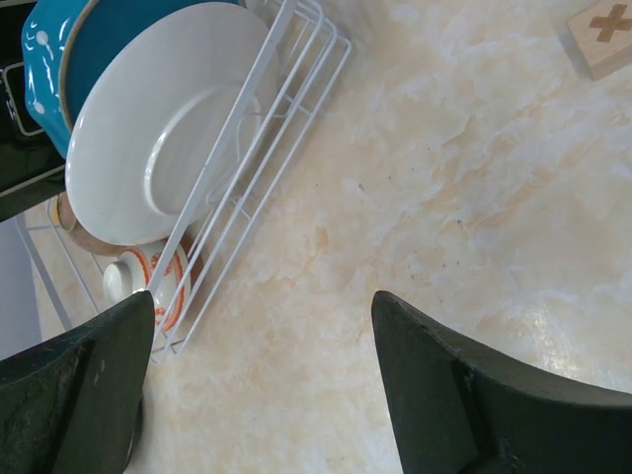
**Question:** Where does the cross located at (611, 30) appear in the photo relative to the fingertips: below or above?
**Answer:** In the photo, the cross located at (611, 30) is above the fingertips.

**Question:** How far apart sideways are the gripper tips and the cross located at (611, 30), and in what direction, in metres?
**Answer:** Looks like 0.177m to the right.

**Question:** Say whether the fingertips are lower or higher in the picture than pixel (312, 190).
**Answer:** In the picture, the fingertips appear lower than pixel (312, 190).

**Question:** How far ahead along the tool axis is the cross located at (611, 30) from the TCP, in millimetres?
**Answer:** Estimated 141mm.

